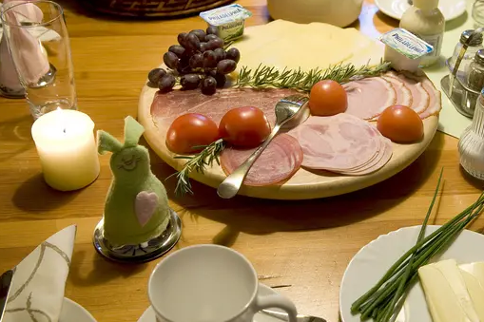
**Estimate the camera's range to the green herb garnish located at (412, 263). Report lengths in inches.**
34.6 inches

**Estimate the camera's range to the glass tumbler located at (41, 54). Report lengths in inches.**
42.9 inches

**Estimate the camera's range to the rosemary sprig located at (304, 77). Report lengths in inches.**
44.4 inches

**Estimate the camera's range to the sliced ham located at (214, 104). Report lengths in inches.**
42.8 inches

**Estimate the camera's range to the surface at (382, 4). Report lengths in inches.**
53.3 inches

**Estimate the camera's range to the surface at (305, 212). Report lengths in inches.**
38.5 inches

